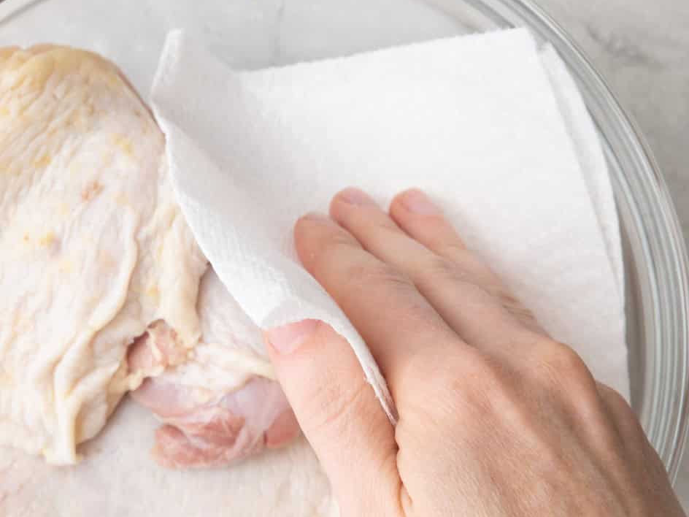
<question>Determine whether pixel column 524, row 363 or pixel column 539, row 277 is closer to the camera. Tell me briefly.</question>
<answer>That would be pixel column 524, row 363.</answer>
<question>Camera distance of the white paper towel at column 386, row 149? Tell me briefly.</question>
<answer>Estimated at 17.6 inches.</answer>
<question>How far off is pixel column 222, row 469 from whoever took this picture? Tell me briefly.</question>
<answer>Looks like 17.6 inches.</answer>
